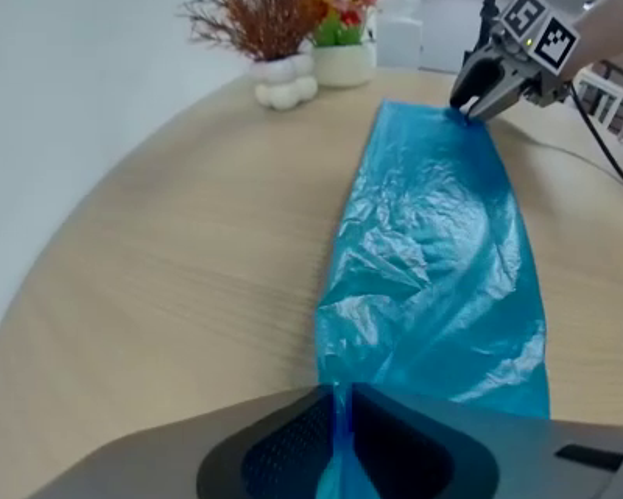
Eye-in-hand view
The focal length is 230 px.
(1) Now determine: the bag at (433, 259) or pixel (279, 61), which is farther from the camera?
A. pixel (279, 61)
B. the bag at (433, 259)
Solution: A
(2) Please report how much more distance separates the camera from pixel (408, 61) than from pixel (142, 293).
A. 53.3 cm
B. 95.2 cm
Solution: B
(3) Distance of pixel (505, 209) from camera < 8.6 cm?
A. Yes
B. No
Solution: B
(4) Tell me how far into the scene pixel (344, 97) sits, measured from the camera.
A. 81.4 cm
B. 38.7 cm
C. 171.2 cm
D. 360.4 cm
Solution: B
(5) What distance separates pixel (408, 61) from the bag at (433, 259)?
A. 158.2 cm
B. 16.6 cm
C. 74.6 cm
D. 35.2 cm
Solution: A
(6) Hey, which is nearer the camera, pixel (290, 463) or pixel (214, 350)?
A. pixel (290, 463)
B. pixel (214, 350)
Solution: A
